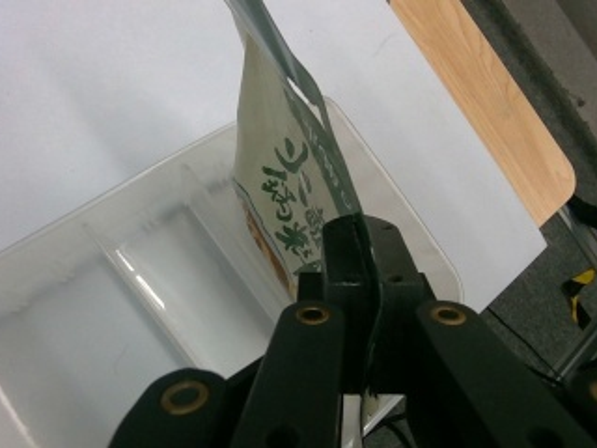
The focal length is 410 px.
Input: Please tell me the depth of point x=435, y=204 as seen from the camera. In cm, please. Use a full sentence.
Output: Point x=435, y=204 sits 28.7 cm from the camera.
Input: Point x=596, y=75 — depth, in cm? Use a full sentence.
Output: Looking through the camera, point x=596, y=75 is about 119.1 cm away.
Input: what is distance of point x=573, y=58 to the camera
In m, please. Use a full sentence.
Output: The z-distance from the camera to point x=573, y=58 is 1.181 m.
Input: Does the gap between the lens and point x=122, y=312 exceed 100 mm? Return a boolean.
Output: true
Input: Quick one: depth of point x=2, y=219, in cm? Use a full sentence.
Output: The z-distance from the camera to point x=2, y=219 is 22.2 cm.
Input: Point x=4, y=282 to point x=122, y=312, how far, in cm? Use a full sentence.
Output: A straight line from point x=4, y=282 to point x=122, y=312 would be 5.9 cm long.
